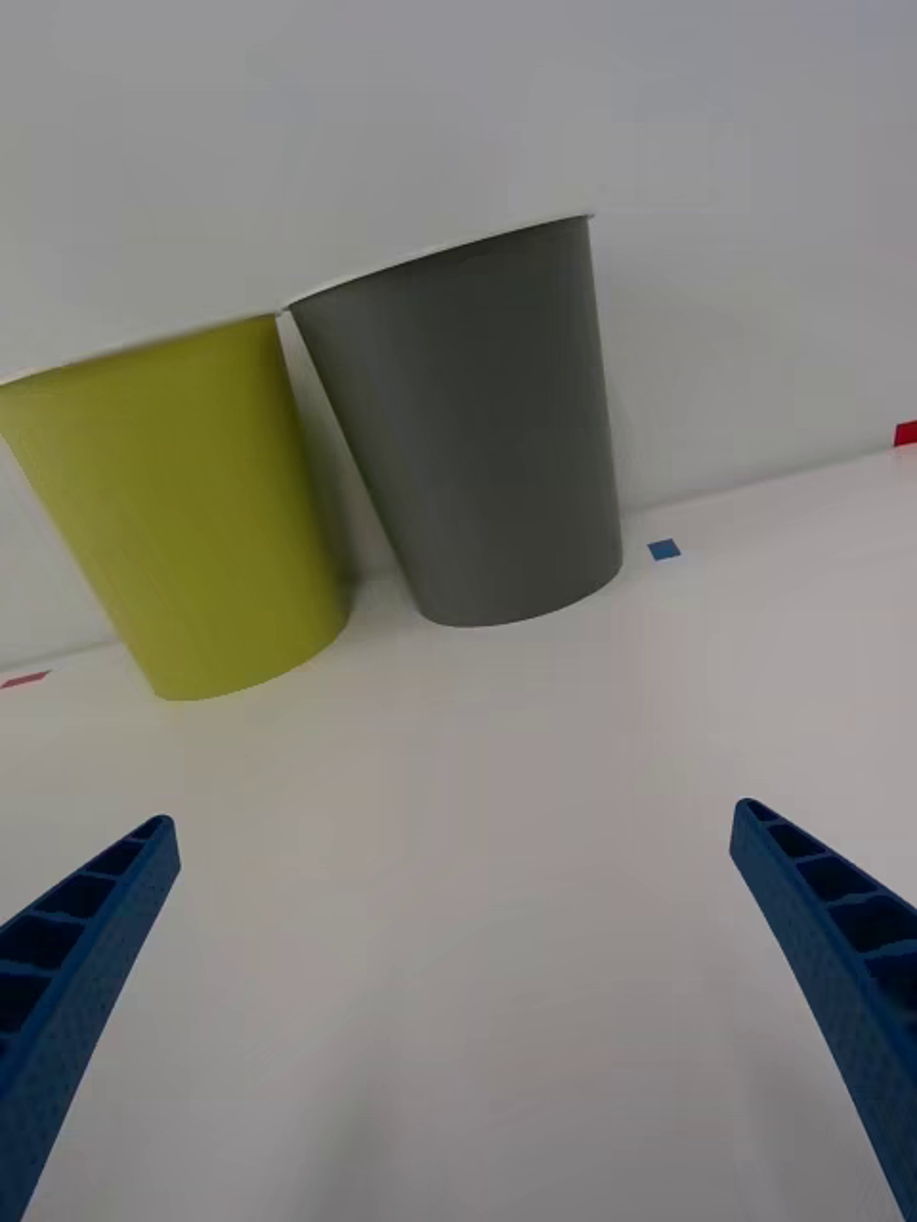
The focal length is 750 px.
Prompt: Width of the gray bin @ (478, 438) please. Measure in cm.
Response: 16.7 centimetres

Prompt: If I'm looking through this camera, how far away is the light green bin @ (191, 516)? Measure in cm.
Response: 47.0 centimetres

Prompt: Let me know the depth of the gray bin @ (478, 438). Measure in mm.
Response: 448 millimetres

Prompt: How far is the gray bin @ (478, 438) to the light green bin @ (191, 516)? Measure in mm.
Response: 186 millimetres

